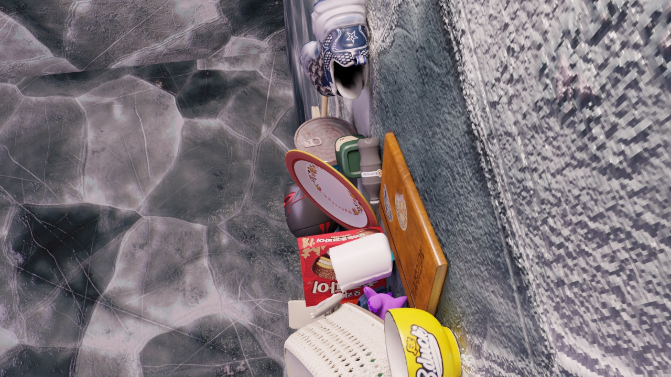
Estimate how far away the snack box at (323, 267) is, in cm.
88.3
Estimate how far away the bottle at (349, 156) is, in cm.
87.6
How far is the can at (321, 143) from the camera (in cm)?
98.9
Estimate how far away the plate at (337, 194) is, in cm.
92.6
